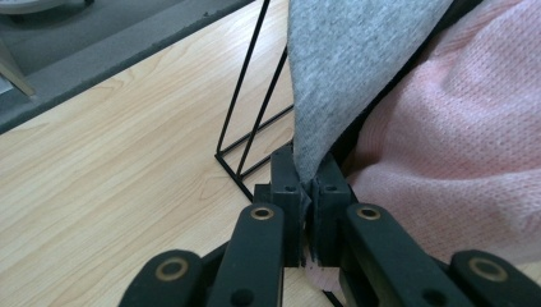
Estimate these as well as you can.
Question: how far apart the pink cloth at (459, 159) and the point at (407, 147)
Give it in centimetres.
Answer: My estimate is 1.9 centimetres.

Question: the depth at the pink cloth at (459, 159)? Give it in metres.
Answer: 0.081 metres, roughly.

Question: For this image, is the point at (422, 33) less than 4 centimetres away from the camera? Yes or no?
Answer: no

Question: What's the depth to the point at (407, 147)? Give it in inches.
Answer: Maybe 3.9 inches.

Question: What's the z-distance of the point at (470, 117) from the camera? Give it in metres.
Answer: I'd say 0.081 metres.

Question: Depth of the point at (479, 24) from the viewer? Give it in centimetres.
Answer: About 8.8 centimetres.

